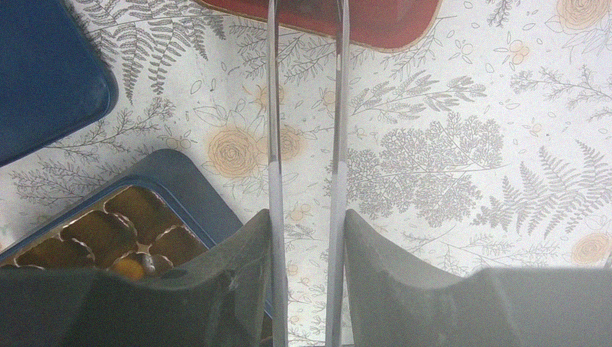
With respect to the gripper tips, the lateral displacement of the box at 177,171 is 10 centimetres to the left.
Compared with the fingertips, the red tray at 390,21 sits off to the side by 6 centimetres to the right.
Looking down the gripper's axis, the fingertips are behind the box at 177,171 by 7 centimetres.
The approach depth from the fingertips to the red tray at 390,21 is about 14 centimetres.
